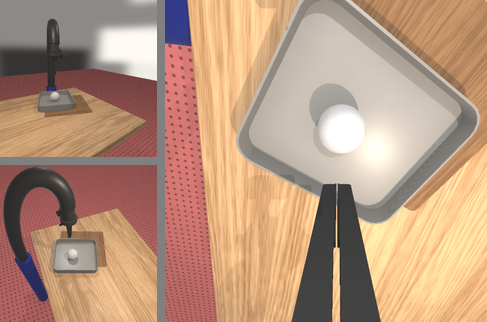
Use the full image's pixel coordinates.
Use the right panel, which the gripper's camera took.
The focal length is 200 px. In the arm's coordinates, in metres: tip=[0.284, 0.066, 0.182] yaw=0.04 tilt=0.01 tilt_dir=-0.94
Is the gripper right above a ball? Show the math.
Ball: pixel (341, 129)
Going straight down, the gripper lands at: (336, 127)
Gap right in the picture ≈ 0.006 m
Gap up in the picture ≈ -0.001 m
Picture right, in the arm's axes = (cos(yaw), sin(yaw)) = (cos(0.04), sin(0.04)) = (0.999, 0.040)
Picture up, in the arm's axes = (-sin(yaw), cos(yaw)) = (-0.040, 0.999)
Move = gap right × picture right + gap up × picture up = 0.006 × (0.999, 0.040) + (-0.001) × (-0.040, 0.999) = (0.006, -0.001) m
Target = tip + move = (0.284, 0.066) + (0.006, -0.001) = (0.290, 0.065) m
Distance to move = √(0.006² + (-0.001)²) = 0.006 m
Lined up (within 0.02 m)? 0.006 < 0.02, so yes
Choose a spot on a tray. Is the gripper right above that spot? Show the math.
Tray: pixel (364, 79)
Going straight down, the gripper lands at: (336, 127)
Gap right in the picture ≈ 0.036 m
Gap up in the picture ≈ 0.046 m
Picture right, in the arm's axes = (cos(yaw), sin(yaw)) = (cos(0.04), sin(0.04)) = (0.999, 0.040)
Picture up, in the arm's axes = (-sin(yaw), cos(yaw)) = (-0.040, 0.999)
Move = gap right × picture right + gap up × picture up = 0.036 × (0.999, 0.040) + 0.046 × (-0.040, 0.999) = (0.034, 0.047) m
Target = tip + move = (0.284, 0.066) + (0.034, 0.047) = (0.318, 0.113) m
Distance to move = √(0.034² + 0.047²) = 0.058 m
Lined up (within 0.02 m)? 0.058 ≥ 0.02, so no
